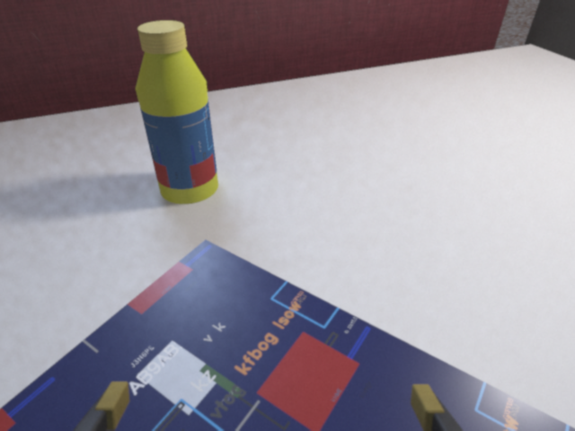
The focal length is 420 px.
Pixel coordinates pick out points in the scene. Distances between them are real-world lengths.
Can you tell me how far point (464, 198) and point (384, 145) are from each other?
0.101m

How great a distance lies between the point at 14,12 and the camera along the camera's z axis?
46.6 centimetres

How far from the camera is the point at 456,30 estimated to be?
0.692 m

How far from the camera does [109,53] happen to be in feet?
1.725

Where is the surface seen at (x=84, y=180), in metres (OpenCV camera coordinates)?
(-0.180, -0.031, 0.363)

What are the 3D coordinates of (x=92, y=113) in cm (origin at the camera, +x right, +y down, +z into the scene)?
(-22.1, -11.6, 46.7)

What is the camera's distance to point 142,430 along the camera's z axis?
171 millimetres

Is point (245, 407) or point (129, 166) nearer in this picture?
point (245, 407)

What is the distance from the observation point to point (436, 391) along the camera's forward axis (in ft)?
0.607

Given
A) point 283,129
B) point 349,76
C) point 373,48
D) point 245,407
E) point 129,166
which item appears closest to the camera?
point 245,407

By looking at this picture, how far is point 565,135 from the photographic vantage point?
427mm

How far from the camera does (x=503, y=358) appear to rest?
9.07 inches

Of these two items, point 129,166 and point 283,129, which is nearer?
point 129,166

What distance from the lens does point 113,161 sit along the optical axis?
15.27 inches

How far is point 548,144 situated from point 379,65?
335mm

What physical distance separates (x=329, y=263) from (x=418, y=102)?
0.288m

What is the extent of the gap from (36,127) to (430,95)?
0.449 meters
